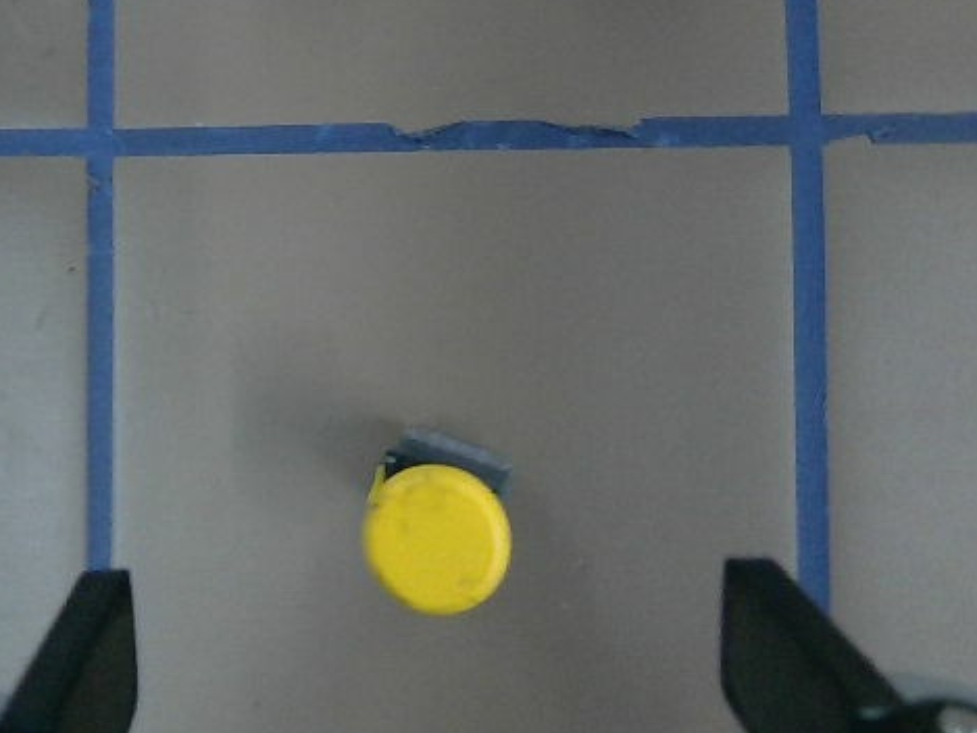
The lateral offset of the yellow button from the gripper fingertips is 0.012 m to the right.
The approach depth from the fingertips to the yellow button is about 0.108 m.
